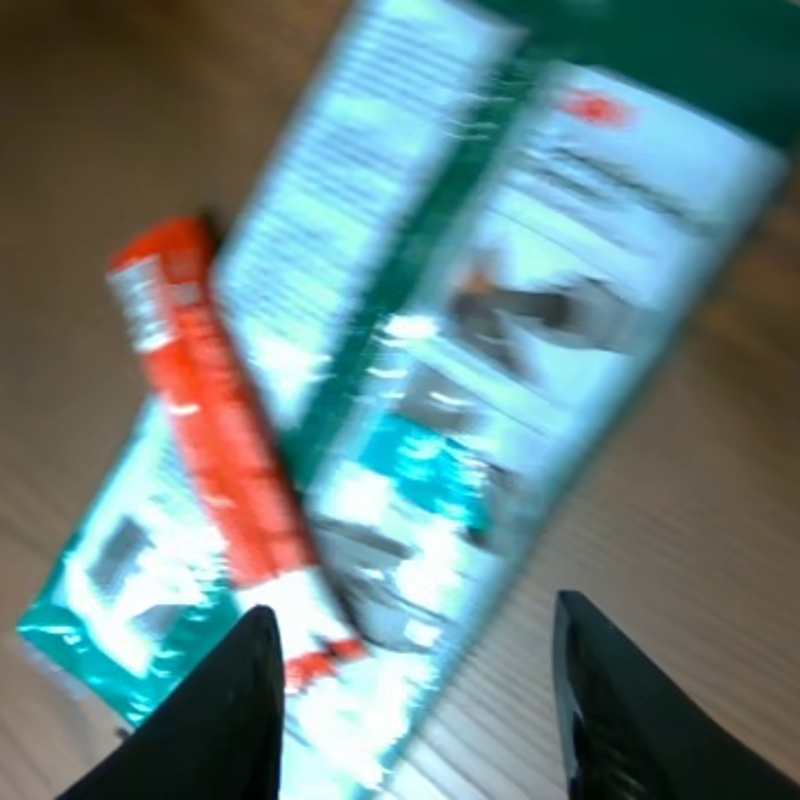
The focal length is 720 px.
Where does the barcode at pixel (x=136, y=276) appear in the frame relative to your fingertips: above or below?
The barcode at pixel (x=136, y=276) appears above the fingertips in the frame.
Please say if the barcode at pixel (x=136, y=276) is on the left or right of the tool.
Confirmed: left.
